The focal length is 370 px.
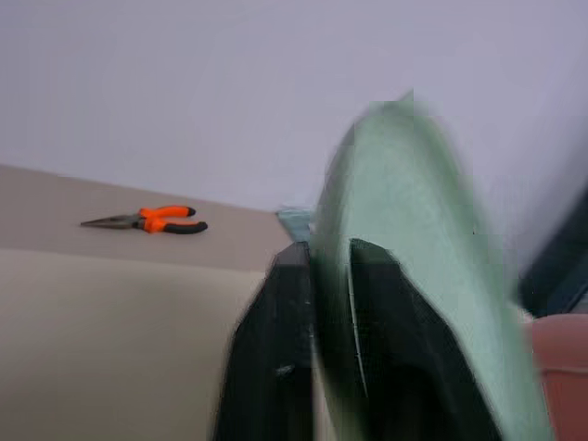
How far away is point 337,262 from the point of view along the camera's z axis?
0.263ft

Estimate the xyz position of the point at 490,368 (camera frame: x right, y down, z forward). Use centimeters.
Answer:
(10.4, 7.9, 19.2)

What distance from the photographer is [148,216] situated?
1.626 feet

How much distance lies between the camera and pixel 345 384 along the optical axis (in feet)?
0.228

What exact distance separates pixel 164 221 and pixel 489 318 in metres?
0.418

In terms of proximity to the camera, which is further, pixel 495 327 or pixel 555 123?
pixel 555 123

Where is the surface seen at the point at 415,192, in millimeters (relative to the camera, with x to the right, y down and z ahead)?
(60, -14, 179)

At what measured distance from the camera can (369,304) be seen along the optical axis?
0.220ft

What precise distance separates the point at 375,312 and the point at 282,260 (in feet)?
0.075

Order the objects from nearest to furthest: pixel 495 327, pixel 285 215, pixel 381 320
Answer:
pixel 381 320 < pixel 495 327 < pixel 285 215

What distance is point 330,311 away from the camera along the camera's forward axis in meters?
0.075

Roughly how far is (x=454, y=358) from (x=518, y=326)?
190 mm

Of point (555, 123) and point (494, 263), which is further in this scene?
point (555, 123)

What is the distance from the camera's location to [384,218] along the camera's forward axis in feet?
0.519

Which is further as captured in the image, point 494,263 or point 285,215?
point 285,215

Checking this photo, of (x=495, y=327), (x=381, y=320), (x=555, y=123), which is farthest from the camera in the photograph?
(x=555, y=123)

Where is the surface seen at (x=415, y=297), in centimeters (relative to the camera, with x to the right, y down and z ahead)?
(2.3, 1.4, 6.8)

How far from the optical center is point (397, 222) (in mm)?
166

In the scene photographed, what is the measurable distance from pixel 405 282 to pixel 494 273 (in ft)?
0.570

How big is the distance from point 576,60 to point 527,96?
139 millimetres

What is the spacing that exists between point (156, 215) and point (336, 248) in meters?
0.467

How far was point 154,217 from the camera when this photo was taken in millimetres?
499

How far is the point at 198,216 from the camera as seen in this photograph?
0.571 metres
